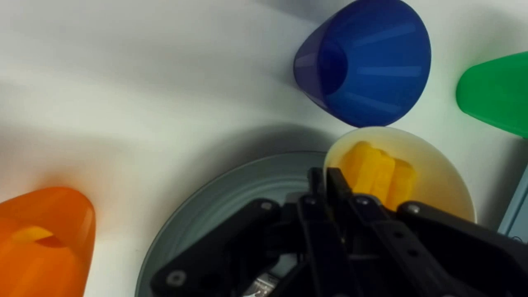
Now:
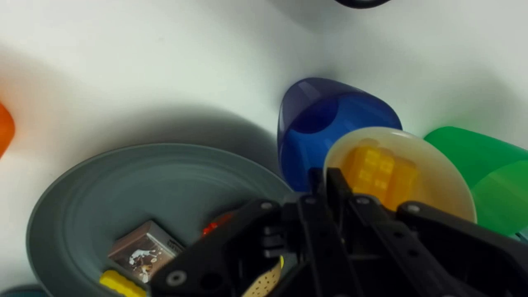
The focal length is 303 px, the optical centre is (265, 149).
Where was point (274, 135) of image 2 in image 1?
[329, 129]
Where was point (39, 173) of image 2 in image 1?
[127, 251]
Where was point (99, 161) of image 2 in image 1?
[189, 207]
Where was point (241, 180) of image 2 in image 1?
hidden
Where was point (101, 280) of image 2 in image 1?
out of view
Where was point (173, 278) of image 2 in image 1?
on the gripper
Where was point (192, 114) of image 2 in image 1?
[252, 136]
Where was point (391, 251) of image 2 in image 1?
on the gripper
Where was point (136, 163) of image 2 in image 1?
[218, 200]
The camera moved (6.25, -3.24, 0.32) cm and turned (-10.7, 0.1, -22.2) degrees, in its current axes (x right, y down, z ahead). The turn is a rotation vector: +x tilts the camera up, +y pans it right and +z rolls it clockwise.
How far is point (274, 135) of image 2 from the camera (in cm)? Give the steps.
Match in image 1: (329, 129)
Lens distortion: small
Corrected for the turn = (329, 129) rotated by (10.7, -0.1, 22.2) degrees = (344, 99)
Shift in x = 344 - 274 = 70 px
Pixels from centre = 344 - 265 = 79 px
Depth = (focal length * move right - pixels from centre * move ahead) / shift = (303 * 6.25 - 79 * 0.32) / 70 = (1893.75 - 25.28) / 70 = 1868.47 / 70 = 26.7 cm
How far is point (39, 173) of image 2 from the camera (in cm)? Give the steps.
Match in image 1: (127, 251)
Lens distortion: small
Corrected for the turn = (127, 251) rotated by (10.7, -0.1, 22.2) degrees = (113, 135)
Shift in x = 113 - 39 = 74 px
Pixels from centre = 113 - 265 = -152 px
Depth = (focal length * move right - pixels from centre * move ahead) / shift = (303 * 6.25 - (-152) * 0.32) / 74 = (1893.75 - (-48.64)) / 74 = 1942.39 / 74 = 26.2 cm
